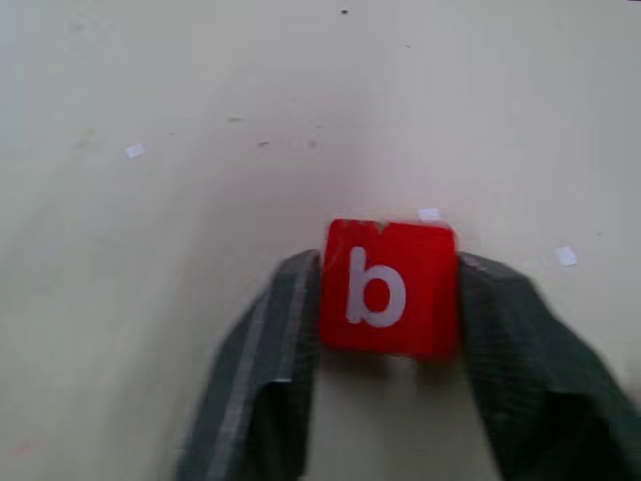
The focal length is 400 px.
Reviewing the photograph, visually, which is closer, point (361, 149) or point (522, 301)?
point (522, 301)

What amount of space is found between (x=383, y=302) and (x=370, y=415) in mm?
26

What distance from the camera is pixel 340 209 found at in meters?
0.11

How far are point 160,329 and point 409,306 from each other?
2.36 inches

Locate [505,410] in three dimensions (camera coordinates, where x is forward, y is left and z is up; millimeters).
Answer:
(70, -34, -30)

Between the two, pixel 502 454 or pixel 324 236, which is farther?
pixel 324 236

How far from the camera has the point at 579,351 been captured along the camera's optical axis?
0.210 feet

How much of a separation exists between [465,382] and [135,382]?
76 millimetres

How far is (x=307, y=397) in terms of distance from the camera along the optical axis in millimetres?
78

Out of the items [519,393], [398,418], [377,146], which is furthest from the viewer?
[377,146]

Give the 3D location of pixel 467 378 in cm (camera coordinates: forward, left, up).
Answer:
(9.0, -3.5, -3.2)

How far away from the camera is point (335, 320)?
0.09m

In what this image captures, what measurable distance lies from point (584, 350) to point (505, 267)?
0.03 meters

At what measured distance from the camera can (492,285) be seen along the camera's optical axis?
79 millimetres

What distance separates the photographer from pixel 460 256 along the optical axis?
0.306 ft

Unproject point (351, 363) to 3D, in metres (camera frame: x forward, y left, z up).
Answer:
(0.096, -0.009, -0.030)

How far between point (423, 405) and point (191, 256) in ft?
0.23

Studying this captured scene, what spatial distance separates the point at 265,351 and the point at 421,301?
0.04 m

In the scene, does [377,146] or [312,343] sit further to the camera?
[377,146]

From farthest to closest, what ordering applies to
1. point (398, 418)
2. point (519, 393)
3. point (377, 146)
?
point (377, 146)
point (398, 418)
point (519, 393)

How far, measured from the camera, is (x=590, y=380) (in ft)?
0.20

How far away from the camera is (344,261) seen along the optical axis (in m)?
0.09

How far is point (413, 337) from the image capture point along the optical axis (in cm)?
8.6
